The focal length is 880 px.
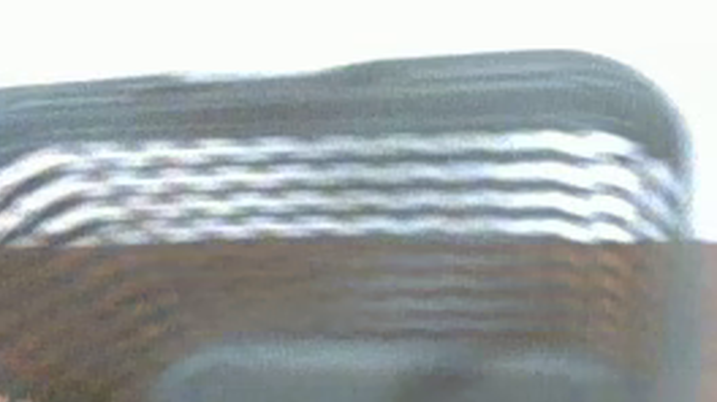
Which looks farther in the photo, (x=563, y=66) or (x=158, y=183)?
(x=158, y=183)

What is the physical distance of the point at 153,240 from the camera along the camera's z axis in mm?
561

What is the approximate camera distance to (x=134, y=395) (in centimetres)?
63.9

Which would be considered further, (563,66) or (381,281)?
(381,281)

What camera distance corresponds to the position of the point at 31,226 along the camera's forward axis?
0.529 meters

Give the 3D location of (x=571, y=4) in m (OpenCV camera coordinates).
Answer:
(0.124, -0.113, 0.509)

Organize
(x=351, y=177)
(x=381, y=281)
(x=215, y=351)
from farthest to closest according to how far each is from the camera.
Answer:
(x=215, y=351)
(x=381, y=281)
(x=351, y=177)

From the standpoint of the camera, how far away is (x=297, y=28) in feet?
1.890

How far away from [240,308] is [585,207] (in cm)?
25.6

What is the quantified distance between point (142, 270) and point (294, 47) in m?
0.171

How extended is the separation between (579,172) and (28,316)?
336 millimetres

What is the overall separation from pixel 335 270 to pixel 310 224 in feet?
0.152

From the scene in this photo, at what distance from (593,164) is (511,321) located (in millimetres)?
187

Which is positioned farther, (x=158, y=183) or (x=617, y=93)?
(x=158, y=183)

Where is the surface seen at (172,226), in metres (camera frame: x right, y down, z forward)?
(-0.110, 0.017, 0.552)

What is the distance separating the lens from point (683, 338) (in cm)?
31.8

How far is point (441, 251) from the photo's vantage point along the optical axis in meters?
0.548

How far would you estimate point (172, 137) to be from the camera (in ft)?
1.616

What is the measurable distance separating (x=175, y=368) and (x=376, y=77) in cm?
28.6

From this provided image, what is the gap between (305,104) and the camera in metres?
0.468

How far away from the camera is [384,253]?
0.554 meters

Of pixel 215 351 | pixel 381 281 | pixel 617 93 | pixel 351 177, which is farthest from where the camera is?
pixel 215 351

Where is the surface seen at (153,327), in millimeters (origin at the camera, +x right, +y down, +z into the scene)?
(-133, 84, 600)
